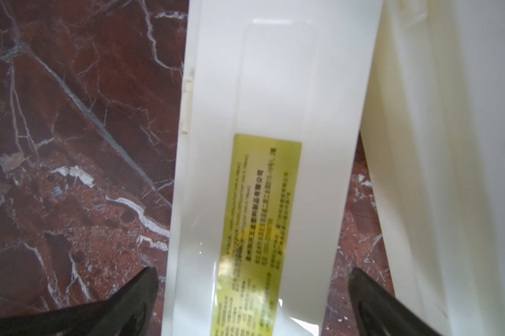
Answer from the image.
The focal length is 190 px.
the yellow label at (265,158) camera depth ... 8.6 centimetres.
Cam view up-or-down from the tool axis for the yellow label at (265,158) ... Up.
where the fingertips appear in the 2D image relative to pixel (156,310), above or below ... Above.
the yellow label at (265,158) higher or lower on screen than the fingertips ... Higher.
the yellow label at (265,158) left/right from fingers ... Right by 0.6 centimetres.
